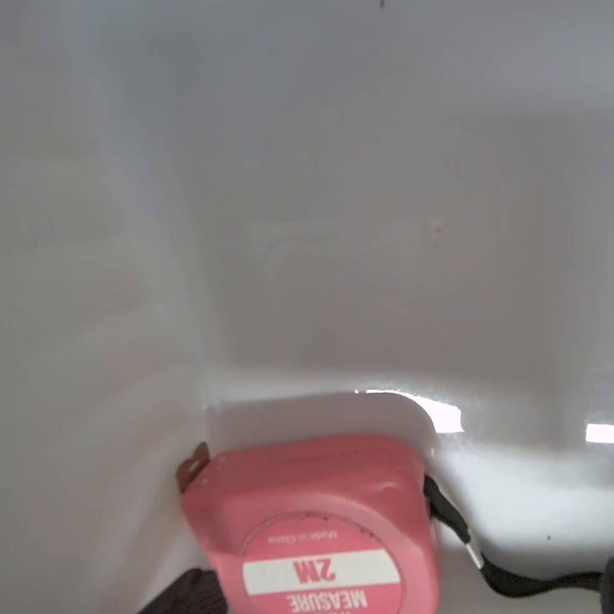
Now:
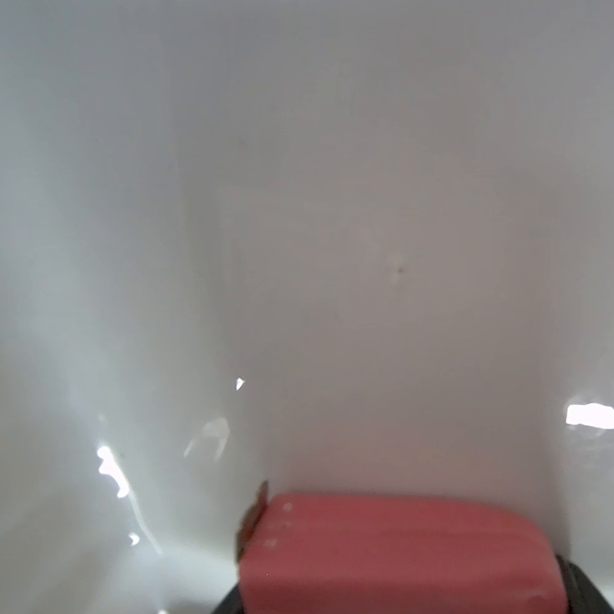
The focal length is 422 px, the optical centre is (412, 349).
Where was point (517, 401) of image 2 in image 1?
[534, 336]
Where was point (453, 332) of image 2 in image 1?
[480, 280]
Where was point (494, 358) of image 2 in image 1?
[513, 300]
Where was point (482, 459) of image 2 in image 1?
[508, 390]
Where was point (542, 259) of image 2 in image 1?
[548, 215]
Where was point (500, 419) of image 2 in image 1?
[521, 353]
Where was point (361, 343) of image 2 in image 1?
[407, 293]
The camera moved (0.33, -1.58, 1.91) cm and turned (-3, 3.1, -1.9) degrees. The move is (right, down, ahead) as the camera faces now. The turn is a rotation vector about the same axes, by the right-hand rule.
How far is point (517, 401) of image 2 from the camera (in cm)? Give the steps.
Same point in image 1: (534, 336)
Lens distortion: small
Corrected for the turn = (534, 336) rotated by (3, -3.1, 1.9) degrees = (511, 318)
Parallax in y = 318 - 401 = -83 px
Pixels from centre = 318 - 349 = -31 px
Depth = (focal length * move down - pixels from centre * move ahead) / parallax = (422 * (-1.58) - (-31) * 1.91) / (-83) = (-666.76 - (-59.21)) / (-83) = -607.55 / (-83) = 7.3 cm
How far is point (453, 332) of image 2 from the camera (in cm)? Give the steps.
Same point in image 1: (480, 280)
Lens distortion: small
Corrected for the turn = (480, 280) rotated by (3, -3.1, 1.9) degrees = (460, 260)
Parallax in y = 260 - 332 = -72 px
Pixels from centre = 260 - 349 = -89 px
Depth = (focal length * move down - pixels from centre * move ahead) / parallax = (422 * (-1.58) - (-89) * 1.91) / (-72) = (-666.76 - (-169.99)) / (-72) = -496.77 / (-72) = 6.9 cm
